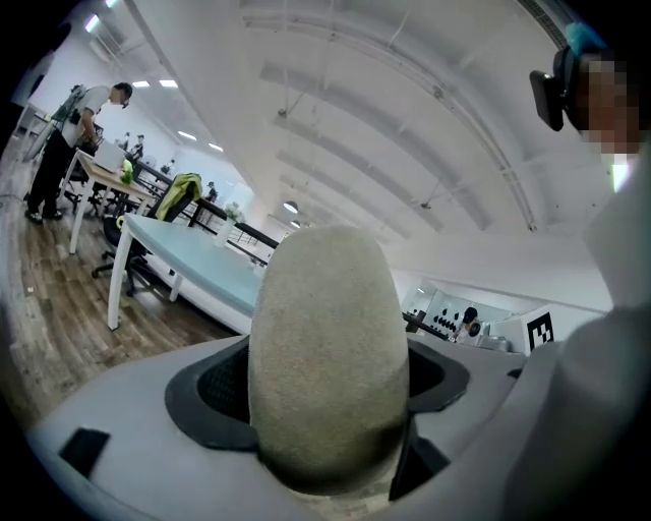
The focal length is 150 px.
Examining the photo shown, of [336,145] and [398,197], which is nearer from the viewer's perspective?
[336,145]

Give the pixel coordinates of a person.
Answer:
(71, 132)

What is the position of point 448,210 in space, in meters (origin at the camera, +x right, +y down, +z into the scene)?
(2.888, -1.183, 2.993)

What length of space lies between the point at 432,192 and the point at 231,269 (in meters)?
3.882

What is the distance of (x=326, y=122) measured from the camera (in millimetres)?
2615

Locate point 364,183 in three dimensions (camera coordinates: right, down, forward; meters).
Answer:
(1.068, -2.135, 3.969)

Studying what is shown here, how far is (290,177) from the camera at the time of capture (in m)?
5.393

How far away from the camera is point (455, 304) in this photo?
4.115 metres

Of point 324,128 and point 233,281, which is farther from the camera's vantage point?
point 324,128

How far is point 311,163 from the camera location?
4.196 metres

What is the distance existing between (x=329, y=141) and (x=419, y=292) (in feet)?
17.555

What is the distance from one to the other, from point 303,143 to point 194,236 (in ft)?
13.252

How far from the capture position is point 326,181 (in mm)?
4729

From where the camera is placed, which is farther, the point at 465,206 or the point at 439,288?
the point at 439,288

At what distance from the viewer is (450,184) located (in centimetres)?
240.1

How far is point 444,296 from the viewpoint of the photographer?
15.165 feet

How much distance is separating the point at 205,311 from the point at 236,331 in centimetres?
36.1

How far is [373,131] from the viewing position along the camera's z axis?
7.349ft
